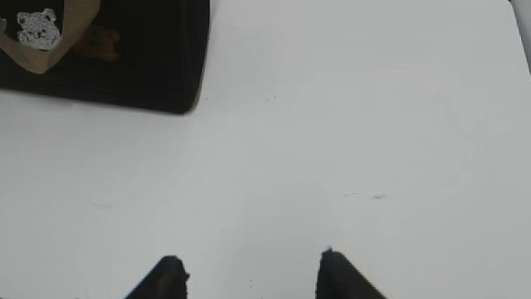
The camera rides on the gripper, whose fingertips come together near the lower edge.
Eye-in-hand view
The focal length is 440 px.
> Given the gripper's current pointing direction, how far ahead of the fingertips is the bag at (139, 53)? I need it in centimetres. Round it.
29 centimetres
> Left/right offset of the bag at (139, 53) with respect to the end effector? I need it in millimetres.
left 91 millimetres
